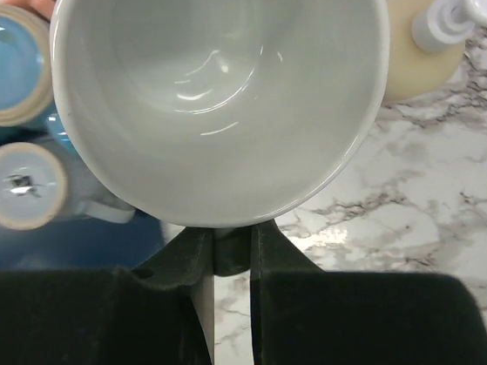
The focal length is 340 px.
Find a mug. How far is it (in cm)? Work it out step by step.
Pixel: (31, 185)
Edges: (50, 139), (56, 220)
Apparent size = sqrt((56 - 50)^2 + (220 - 139)^2) = 81 px
Physical size: about 6.2 cm
Depth = focal length * physical size / apparent size = 340 * 6.2 / 81 = 26.0 cm
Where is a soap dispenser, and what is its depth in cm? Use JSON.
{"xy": [432, 23], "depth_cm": 20.4}
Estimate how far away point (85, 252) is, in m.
0.351
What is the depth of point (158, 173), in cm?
11.1
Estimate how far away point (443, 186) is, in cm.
36.6
